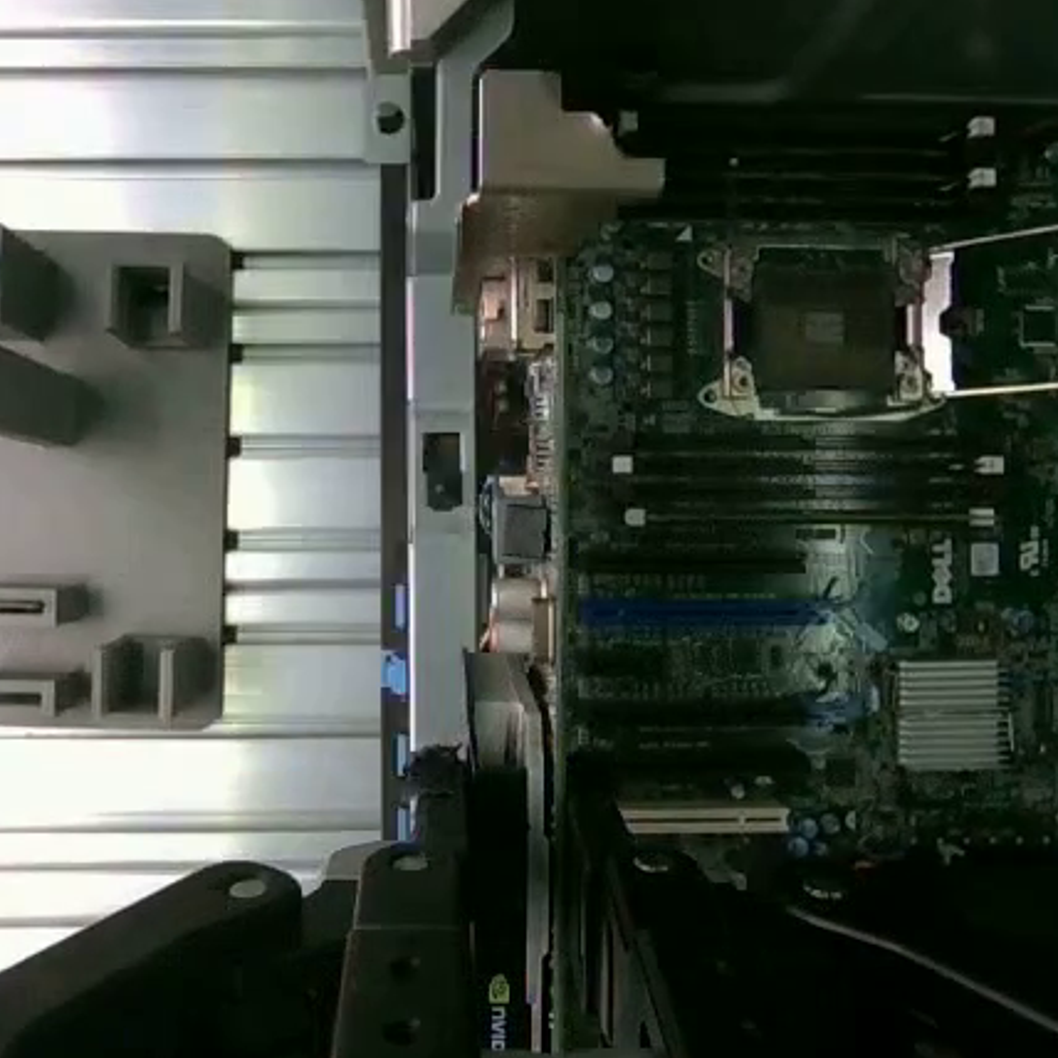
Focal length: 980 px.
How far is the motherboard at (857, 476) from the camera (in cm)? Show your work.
Actual size ≈ 26.1 cm
Endpoints: (845, 225), (877, 859)
Size in pixels = sqrt((877 - 845)^2 + (859 - 225)^2) = 635 px
Distance = focal length * actual size / size in pixels = 980 * 26.1 / 635 = 40.3 cm
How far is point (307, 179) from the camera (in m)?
0.41
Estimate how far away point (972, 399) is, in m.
0.40
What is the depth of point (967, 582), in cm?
39.8
